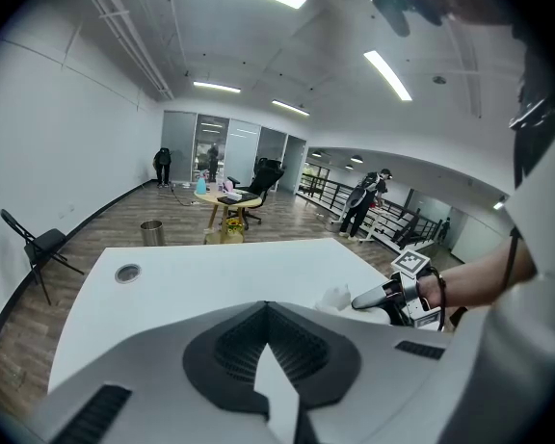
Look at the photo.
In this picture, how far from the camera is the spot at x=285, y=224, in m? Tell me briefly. Looking through the camera, the spot at x=285, y=224 is about 2.85 m away.
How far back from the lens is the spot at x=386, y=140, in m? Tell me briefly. The z-distance from the camera to the spot at x=386, y=140 is 2.99 m.
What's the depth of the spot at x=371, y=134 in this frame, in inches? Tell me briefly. The estimated depth of the spot at x=371, y=134 from the camera is 131 in.
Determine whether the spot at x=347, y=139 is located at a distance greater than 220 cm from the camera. yes
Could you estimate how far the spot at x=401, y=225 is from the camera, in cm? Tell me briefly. From the viewpoint of this photo, the spot at x=401, y=225 is 314 cm away.
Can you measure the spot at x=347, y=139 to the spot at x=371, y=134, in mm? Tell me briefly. Straight-line distance, the spot at x=347, y=139 to the spot at x=371, y=134: 835 mm.
